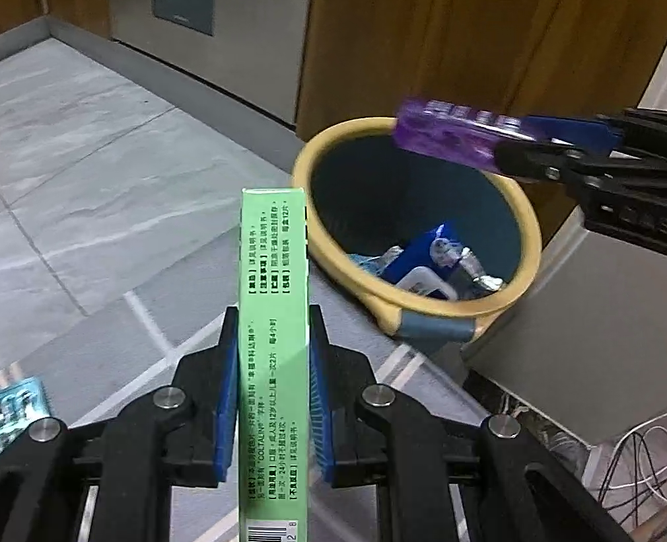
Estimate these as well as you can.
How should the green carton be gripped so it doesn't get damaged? Hold it gently by its two sides, without squeezing hard enough to crush the cardboard.
Tell me the distance between the bin at (526, 244) and the green box at (275, 356). Round it. Write numbers in words. Thirty-five centimetres
How far does the spot at (169, 337) lie from the point of view of this shot? Round it. Write numbers in words. Twenty-nine centimetres
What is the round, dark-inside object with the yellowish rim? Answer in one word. Bin
I want to know how far the green box at (275, 356) is from the camera. Round it. Write numbers in words. Ten centimetres
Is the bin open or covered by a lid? Open, with no lid on
